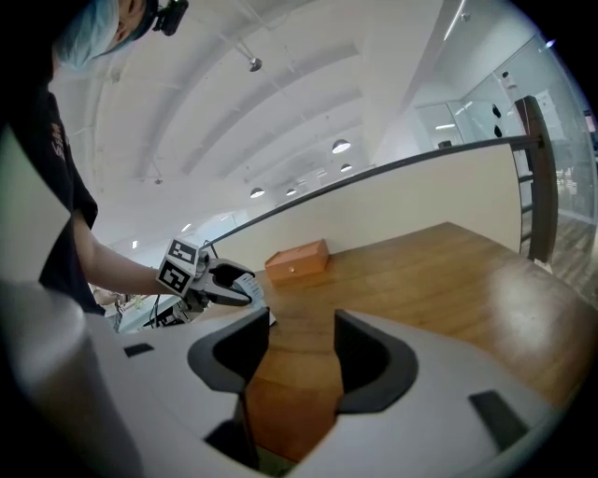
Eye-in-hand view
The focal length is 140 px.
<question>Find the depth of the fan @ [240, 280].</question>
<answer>Approx. 0.292 m</answer>
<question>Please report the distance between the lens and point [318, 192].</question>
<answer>Approx. 0.560 m</answer>
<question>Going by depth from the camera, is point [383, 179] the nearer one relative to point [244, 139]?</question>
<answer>Yes</answer>
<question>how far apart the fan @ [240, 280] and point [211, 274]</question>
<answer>Approx. 0.063 m</answer>
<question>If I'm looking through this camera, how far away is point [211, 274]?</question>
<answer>Approx. 0.262 m</answer>
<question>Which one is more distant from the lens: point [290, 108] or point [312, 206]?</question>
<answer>Point [290, 108]</answer>
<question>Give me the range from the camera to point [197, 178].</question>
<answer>Approx. 4.015 m</answer>
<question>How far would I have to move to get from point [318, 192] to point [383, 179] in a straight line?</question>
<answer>Approx. 0.258 m</answer>
